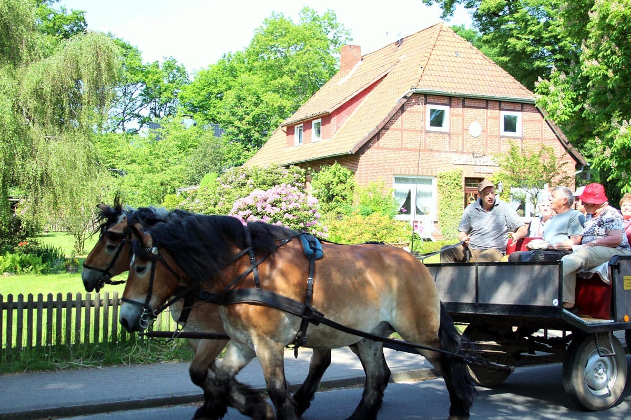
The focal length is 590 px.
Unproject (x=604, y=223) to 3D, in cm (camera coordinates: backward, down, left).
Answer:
(-622, 15, -303)

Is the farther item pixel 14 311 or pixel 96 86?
pixel 96 86

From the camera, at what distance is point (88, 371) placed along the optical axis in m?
7.28

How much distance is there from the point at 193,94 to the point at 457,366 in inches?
2013

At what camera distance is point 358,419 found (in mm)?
5477

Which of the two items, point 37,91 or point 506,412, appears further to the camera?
point 37,91

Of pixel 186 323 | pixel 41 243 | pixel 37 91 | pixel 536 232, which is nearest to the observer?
pixel 186 323

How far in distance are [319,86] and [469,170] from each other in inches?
940

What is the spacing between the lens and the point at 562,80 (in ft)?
55.8

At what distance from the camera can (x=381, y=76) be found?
27.2 meters

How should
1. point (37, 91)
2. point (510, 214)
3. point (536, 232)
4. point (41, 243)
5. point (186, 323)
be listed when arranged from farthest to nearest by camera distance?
point (41, 243)
point (37, 91)
point (536, 232)
point (510, 214)
point (186, 323)

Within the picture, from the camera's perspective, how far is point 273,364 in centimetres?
443

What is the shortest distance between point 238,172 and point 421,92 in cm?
1140

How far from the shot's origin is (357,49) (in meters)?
33.0

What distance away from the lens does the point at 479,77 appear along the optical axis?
1015 inches

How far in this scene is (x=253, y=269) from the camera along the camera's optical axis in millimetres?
4648

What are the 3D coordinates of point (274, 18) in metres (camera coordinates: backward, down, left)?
(-47.53, -15.36, 3.26)

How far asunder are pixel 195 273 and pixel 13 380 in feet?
12.1

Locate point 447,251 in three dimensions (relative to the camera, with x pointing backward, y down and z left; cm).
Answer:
(-703, 49, -156)

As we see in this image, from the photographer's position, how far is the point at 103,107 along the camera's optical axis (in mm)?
18766

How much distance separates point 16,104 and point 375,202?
11.8 meters

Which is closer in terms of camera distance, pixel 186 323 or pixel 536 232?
pixel 186 323

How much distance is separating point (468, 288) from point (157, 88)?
55.2 m
